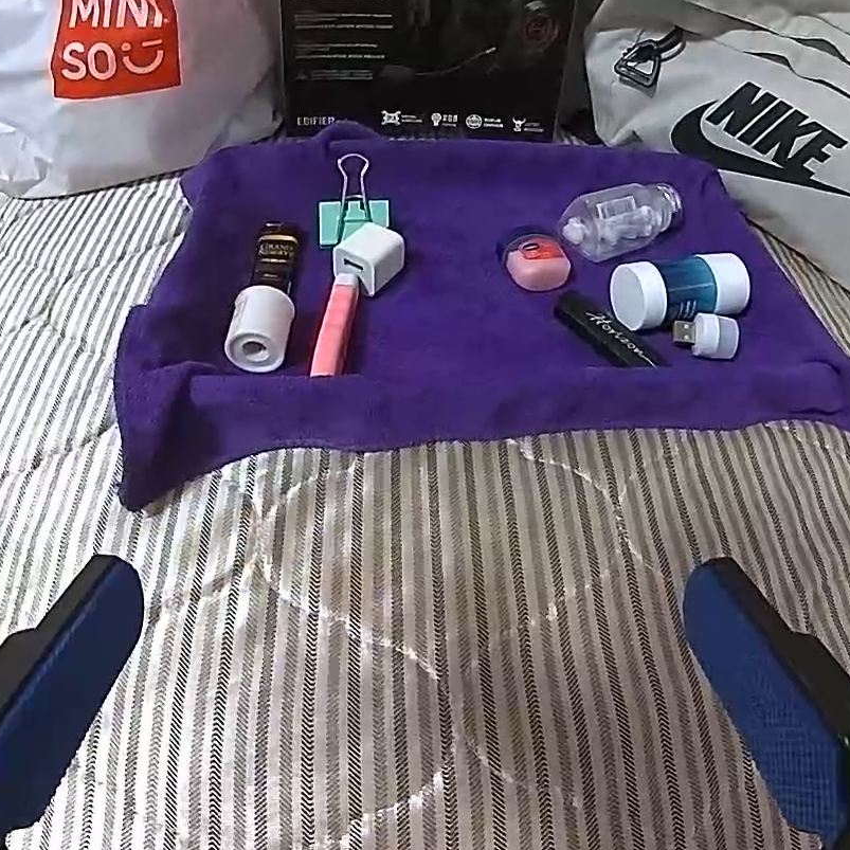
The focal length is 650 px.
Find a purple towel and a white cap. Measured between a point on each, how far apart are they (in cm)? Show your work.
Purple towel: at (455, 355), depth: about 31.6 cm
White cap: at (637, 288), depth: about 31.3 cm
Gap in the image plane: about 9.9 cm
Depth gap = 31.6 - 31.3 = 0.3 cm
Straight-line distance = sqrt(gap in the image plane^2 + depth gap^2) = sqrt(9.9^2 + 0.3^2) = 9.9 cm
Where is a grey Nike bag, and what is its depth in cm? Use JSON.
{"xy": [849, 116], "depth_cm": 32.4}
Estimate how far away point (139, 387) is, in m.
0.239
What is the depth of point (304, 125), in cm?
46.0
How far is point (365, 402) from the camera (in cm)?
26.1
